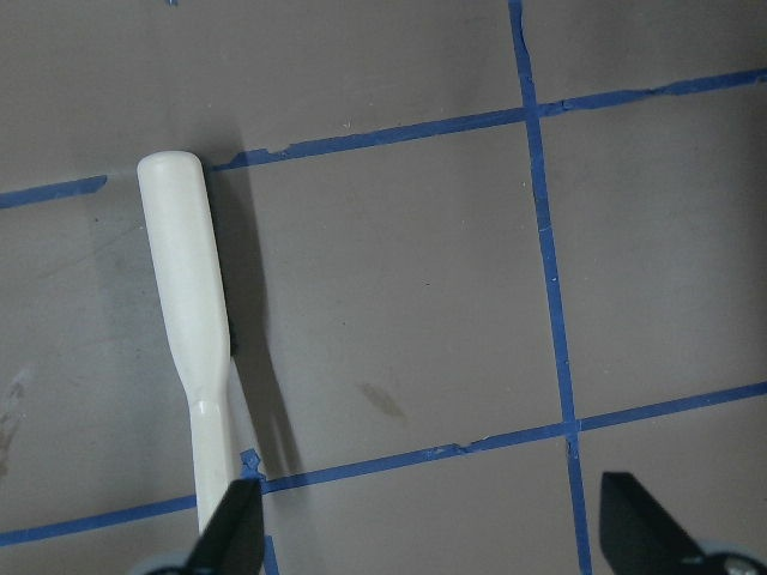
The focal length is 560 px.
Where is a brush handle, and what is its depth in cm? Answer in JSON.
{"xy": [171, 182], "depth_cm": 34.0}
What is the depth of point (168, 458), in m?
0.414
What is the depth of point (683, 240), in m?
0.422
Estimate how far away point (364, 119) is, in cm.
39.5
